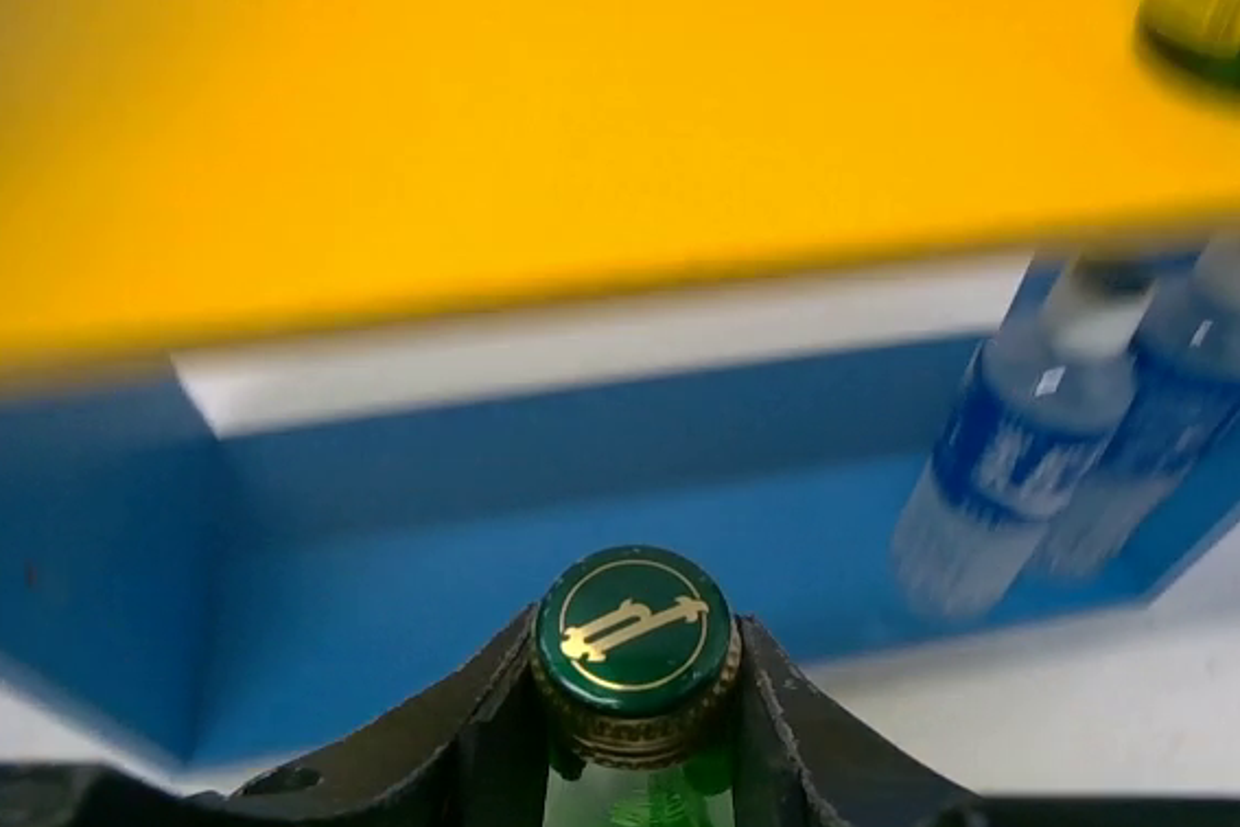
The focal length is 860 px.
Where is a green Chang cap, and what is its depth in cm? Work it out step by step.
Position in the image: (633, 626)
Edge pixels: (636, 548), (636, 764)
Span in the image = 764 - 548 = 216 px
Physical span ~ 3.2 cm
Depth = focal length * physical span / span in the image = 860 * 3.2 / 216 = 12.7 cm
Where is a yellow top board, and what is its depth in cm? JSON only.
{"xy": [215, 167], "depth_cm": 21.2}
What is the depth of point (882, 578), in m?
0.456
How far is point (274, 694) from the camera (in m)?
0.414
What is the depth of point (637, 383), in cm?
52.0
